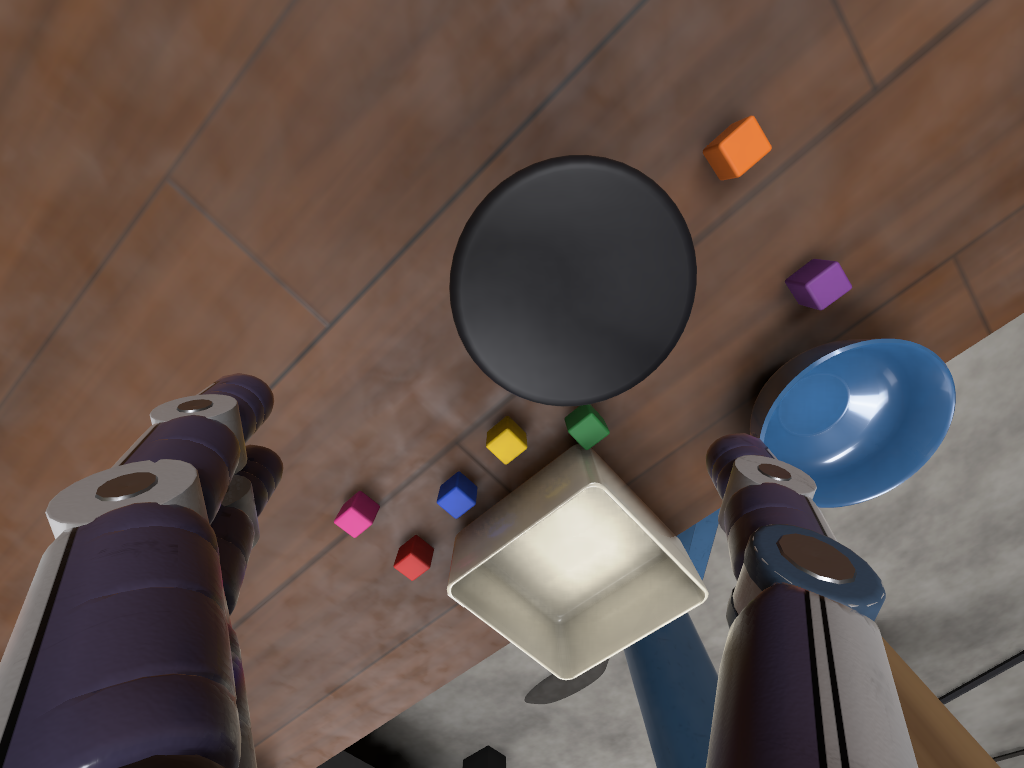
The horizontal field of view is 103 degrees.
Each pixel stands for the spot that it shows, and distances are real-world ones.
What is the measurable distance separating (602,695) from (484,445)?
1960mm

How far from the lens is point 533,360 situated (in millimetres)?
130

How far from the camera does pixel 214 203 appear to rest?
24.7 cm

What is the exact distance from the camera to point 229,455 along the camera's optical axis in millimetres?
87

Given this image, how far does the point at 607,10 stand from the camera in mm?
215

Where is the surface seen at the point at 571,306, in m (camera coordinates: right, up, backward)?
(0.018, 0.024, -0.124)

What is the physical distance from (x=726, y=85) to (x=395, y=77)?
0.184 m

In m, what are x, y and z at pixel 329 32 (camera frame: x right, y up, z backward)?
(-0.097, 0.186, -0.217)

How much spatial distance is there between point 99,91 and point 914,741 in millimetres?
2275

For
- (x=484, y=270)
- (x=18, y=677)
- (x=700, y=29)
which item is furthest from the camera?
(x=700, y=29)

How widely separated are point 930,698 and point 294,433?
2115 mm

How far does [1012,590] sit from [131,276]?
263.4 centimetres

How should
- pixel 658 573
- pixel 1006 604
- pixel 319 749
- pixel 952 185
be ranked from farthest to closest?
pixel 1006 604 → pixel 319 749 → pixel 658 573 → pixel 952 185

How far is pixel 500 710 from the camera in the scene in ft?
5.801

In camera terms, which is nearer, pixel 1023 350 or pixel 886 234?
pixel 886 234

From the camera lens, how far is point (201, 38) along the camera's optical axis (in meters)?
0.217

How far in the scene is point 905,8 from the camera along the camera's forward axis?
0.217 m

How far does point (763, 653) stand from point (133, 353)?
1.226 feet

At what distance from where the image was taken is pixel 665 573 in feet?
1.103

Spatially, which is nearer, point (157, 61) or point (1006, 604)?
point (157, 61)

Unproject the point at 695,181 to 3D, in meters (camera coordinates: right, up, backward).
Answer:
(0.110, 0.122, -0.246)

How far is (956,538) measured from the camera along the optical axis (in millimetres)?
1450

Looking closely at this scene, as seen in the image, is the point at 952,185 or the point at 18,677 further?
the point at 952,185
